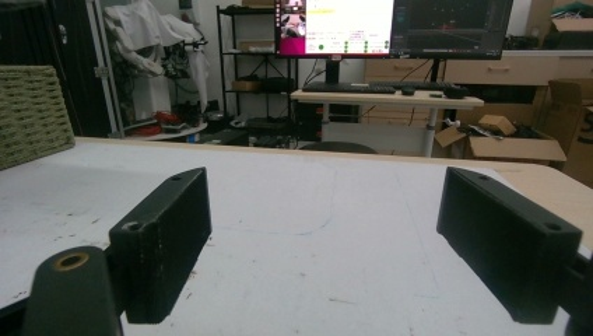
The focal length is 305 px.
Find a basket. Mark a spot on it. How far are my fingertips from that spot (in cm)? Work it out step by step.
Where the fingertips would meet: at (320, 185), depth ≈ 11.2 cm
Basket: at (33, 111), depth ≈ 40.6 cm
Forward = object depth − fingertip depth = 40.6 − 11.2 = 29.4 cm
Right of the fingertips ≈ -36.3 cm
Down from the fingertips ≈ -8.2 cm
Total distance = √(forward² + right² + down²) = √(29.4² + (-36.3)² + (-8.2)²) = 47.4 cm
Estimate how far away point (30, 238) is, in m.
0.235
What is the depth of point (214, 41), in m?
3.171
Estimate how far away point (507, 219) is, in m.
0.073
